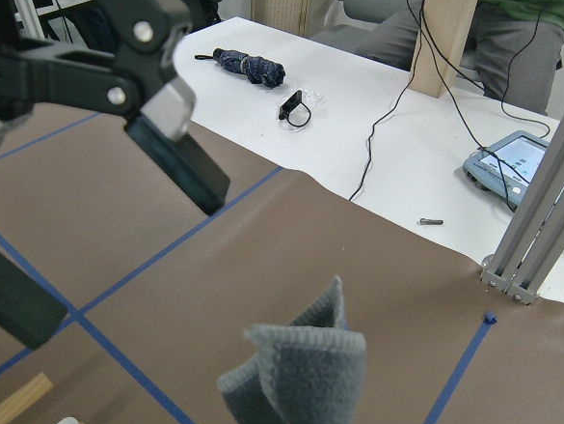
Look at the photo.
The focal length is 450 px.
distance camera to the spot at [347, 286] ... 59.0 cm
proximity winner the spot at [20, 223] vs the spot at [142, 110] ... the spot at [142, 110]
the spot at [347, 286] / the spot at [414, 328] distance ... 9.9 cm
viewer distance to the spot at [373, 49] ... 142.7 cm
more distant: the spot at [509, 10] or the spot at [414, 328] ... the spot at [509, 10]
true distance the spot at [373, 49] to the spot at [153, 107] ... 140.4 cm
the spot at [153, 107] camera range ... 15.1 cm
